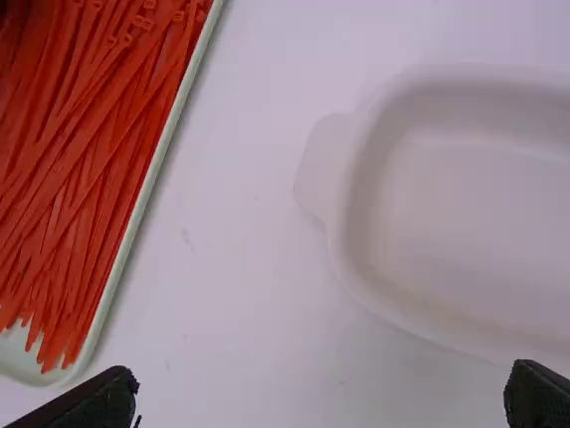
| the white shallow dish at 487,220 left-right relation to gripper | right |
| fingertip approach distance the white shallow dish at 487,220 (cm) | 14.1 |
